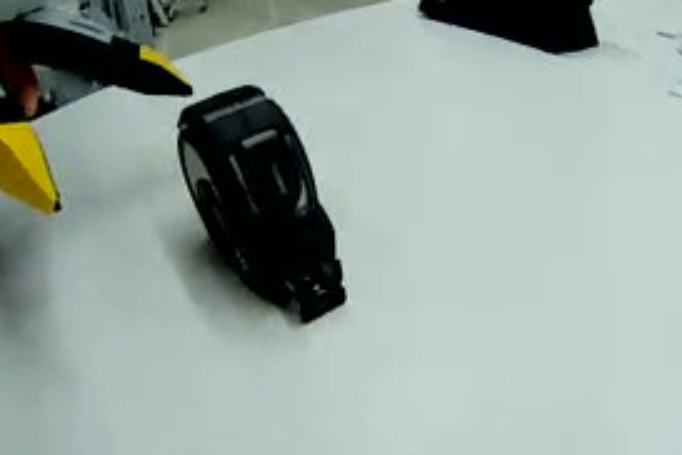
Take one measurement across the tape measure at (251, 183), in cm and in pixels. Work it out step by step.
Real span ≈ 11.0 cm
Edges: (218, 93), (301, 318)
Apparent span = sqrt((301 - 218)^2 + (318 - 93)^2) = 240 px
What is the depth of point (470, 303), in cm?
23.8
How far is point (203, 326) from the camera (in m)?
0.235
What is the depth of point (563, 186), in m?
0.310
